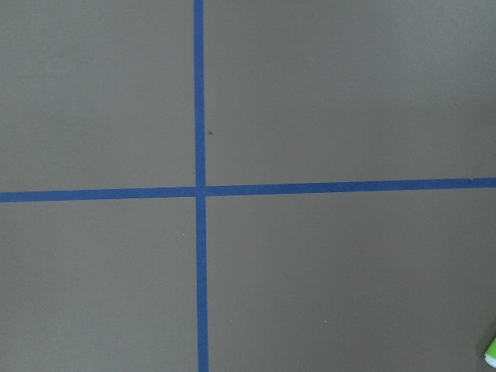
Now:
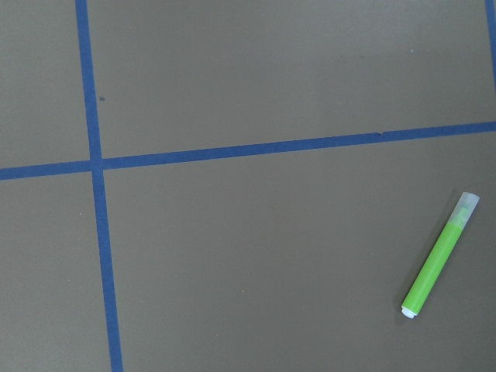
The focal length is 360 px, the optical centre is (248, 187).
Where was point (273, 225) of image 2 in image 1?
[359, 260]
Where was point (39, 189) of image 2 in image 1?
[150, 209]
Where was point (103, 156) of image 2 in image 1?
[207, 184]
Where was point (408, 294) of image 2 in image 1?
[492, 343]
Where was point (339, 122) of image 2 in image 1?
[430, 166]
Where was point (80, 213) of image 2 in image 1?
[183, 233]
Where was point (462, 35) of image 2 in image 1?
out of view
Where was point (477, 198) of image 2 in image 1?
out of view
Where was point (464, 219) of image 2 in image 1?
out of view
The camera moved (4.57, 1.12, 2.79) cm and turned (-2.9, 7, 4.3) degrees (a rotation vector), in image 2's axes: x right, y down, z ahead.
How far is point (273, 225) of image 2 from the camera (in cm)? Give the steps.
Match in image 1: (359, 260)
Lens distortion: small
Corrected for the turn = (359, 260) rotated by (2.9, -7, -4.3) degrees = (316, 233)
Shift in x = 316 - 273 = 43 px
Pixels from centre = 316 - 248 = 68 px
Depth = (focal length · move right - pixels from centre · move ahead) / shift = (360 · 4.57 - 68 · 2.79) / 43 = (1645.2 - 189.72) / 43 = 1455.48 / 43 = 33.8 cm
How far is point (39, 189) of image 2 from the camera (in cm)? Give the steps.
Match in image 1: (150, 209)
Lens distortion: small
Corrected for the turn = (150, 209) rotated by (2.9, -7, -4.3) degrees = (103, 201)
Shift in x = 103 - 39 = 64 px
Pixels from centre = 103 - 248 = -145 px
Depth = (focal length · move right - pixels from centre · move ahead) / shift = (360 · 4.57 - (-145) · 2.79) / 64 = (1645.2 - (-404.55)) / 64 = 2049.75 / 64 = 32.0 cm
